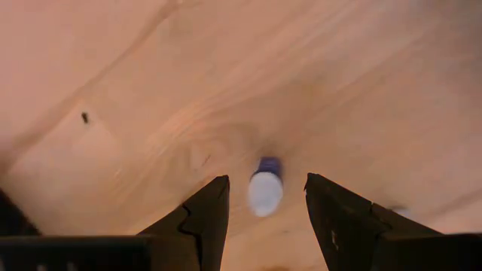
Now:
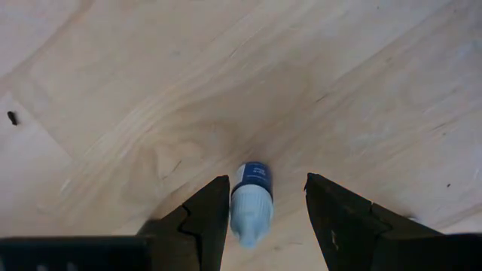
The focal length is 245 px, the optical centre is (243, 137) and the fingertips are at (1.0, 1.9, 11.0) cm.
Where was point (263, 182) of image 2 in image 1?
[276, 174]
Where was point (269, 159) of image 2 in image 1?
[283, 155]
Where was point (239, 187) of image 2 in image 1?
[255, 178]
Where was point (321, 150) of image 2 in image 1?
[324, 148]
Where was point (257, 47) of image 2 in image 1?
[274, 67]
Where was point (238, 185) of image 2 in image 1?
[254, 176]
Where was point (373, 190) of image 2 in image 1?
[371, 183]
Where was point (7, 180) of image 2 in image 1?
[74, 167]
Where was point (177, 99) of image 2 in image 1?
[208, 107]
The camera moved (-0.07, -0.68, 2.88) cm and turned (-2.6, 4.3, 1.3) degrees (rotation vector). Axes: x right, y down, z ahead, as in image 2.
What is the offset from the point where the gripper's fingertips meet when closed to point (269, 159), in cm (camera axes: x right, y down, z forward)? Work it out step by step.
Match in image 1: (283, 155)
Lens distortion: small
With the camera's turn undone = (283, 155) rotated by (2.6, -4.3, -1.3) degrees = (265, 143)
Disparity in y = 143 − 159 = -16 px
Pixels from centre = 143 − 137 = 6 px
Depth = (focal length × move down − pixels from centre × move ahead) ÷ disparity = (245 × (-0.68) − 6 × 2.88) ÷ (-16) = (-166.6 − 17.28) ÷ (-16) = -183.88 ÷ (-16) = 11.5 cm
Right of the camera = (x − centre x) × depth ÷ focal length = (269 − 243) × 11.5 ÷ 245 = 1.2 cm
Down from the camera = (y − centre y) × depth ÷ focal length = (159 − 137) × 11.5 ÷ 245 = 1.0 cm
Offset = (right, down, depth) − fingertips = (1.2, 1.0, 11.5) − (1.0, 1.9, 11.0) = (0.2, -0.9, 0.5) cm
Between the fingers? maybe
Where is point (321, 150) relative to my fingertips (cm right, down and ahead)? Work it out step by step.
Match in image 1: (324, 148)
Lens distortion: small
With the camera's turn undone = (324, 148) rotated by (2.6, -4.3, -1.3) degrees = (304, 135)
Disparity in x = 304 − 321 = -17 px
Pixels from centre = 304 − 243 = 61 px
Depth = (focal length × move right − pixels from centre × move ahead) ÷ disparity = (245 × (-0.07) − 61 × 2.88) ÷ (-17) = (-17.15 − 175.68) ÷ (-17) = -192.83 ÷ (-17) = 11.3 cm
Right of the camera = (x − centre x) × depth ÷ focal length = (321 − 243) × 11.3 ÷ 245 = 3.6 cm
Down from the camera = (y − centre y) × depth ÷ focal length = (150 − 137) × 11.3 ÷ 245 = 0.6 cm
Offset = (right, down, depth) − fingertips = (3.6, 0.6, 11.3) − (1.0, 1.9, 11.0) = (2.6, -1.3, 0.3) cm
Between the fingers? maybe
